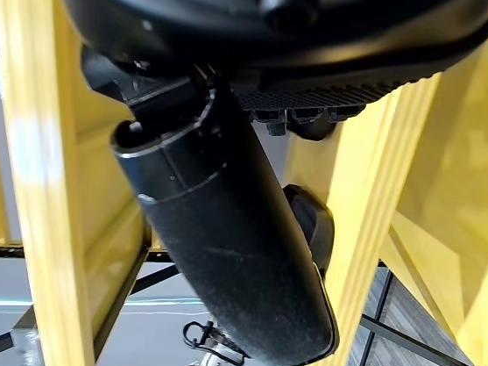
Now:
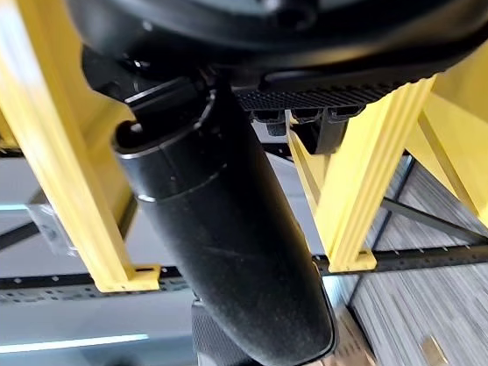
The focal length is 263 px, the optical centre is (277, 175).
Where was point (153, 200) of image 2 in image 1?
on the gripper
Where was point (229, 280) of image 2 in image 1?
on the gripper
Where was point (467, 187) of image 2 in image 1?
[441, 307]
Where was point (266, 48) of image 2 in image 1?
on the gripper
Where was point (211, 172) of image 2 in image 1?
on the gripper
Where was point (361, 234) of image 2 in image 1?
[339, 364]
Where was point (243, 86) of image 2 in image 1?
on the gripper
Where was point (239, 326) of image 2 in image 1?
on the gripper
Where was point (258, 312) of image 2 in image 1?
on the gripper
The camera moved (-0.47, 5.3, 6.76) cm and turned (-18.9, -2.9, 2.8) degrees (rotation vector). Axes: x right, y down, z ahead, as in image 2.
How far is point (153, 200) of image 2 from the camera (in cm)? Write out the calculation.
Same point in image 1: it moves with the camera, so can't triangulate
Estimated depth ~ 6.2 cm
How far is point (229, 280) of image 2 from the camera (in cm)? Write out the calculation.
Same point in image 1: it moves with the camera, so can't triangulate
Estimated depth ~ 7.5 cm
